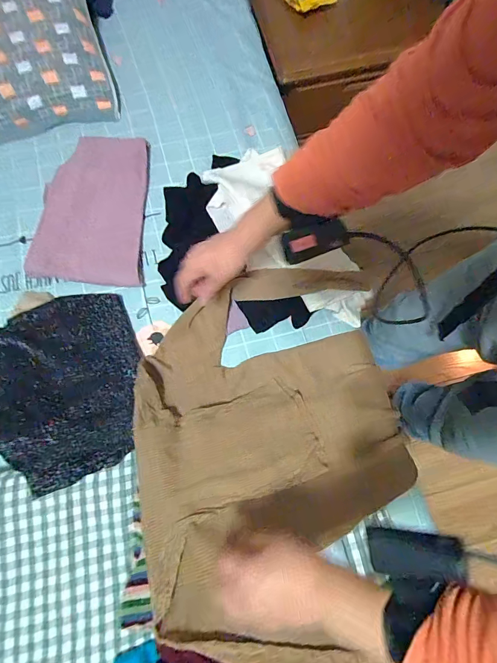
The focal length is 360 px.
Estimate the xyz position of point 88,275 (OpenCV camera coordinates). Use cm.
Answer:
(-29.0, -10.3, 66.2)

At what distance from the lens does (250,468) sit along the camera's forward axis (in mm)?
515

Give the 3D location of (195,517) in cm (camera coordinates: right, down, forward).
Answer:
(-6.6, 23.5, 47.7)

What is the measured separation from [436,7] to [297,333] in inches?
41.78

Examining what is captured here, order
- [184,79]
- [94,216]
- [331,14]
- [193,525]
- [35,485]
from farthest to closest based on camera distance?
[331,14]
[184,79]
[94,216]
[35,485]
[193,525]

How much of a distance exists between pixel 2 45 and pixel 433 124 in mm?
897

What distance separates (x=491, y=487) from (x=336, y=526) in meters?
0.780

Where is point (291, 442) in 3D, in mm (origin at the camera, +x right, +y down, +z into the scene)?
(63, 157, 529)

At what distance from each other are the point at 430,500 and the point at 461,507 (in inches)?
3.28

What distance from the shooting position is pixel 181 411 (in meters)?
0.607

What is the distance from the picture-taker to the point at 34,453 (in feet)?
1.657

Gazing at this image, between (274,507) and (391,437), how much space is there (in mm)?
225

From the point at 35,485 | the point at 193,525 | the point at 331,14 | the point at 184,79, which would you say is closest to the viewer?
the point at 193,525

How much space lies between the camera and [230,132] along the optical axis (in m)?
0.730

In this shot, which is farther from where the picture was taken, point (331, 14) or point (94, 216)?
point (331, 14)

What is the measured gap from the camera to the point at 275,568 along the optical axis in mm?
343

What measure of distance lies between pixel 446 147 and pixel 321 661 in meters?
0.491

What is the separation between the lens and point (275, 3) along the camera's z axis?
83.0 centimetres

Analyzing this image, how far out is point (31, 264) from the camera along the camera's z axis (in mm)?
665

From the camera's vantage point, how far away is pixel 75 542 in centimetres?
51.9

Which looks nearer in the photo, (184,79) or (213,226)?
(213,226)

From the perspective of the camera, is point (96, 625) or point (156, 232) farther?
point (156, 232)

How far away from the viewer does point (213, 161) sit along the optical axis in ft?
2.330
